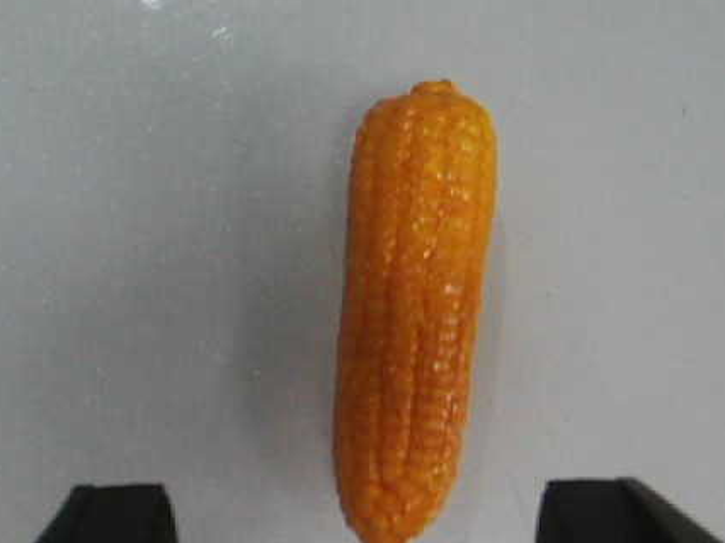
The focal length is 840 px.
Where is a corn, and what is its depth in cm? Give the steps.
Pixel: (422, 169)
Endpoints: (340, 314), (476, 324)
Apparent size = sqrt((476 - 340)^2 + (324 - 314)^2) = 136 px
True size: about 3.9 cm
Distance from the camera = focal length * true size / apparent size = 840 * 3.9 / 136 = 24.1 cm
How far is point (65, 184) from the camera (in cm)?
27.9
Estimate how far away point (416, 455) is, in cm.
23.3
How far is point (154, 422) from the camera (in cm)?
27.1
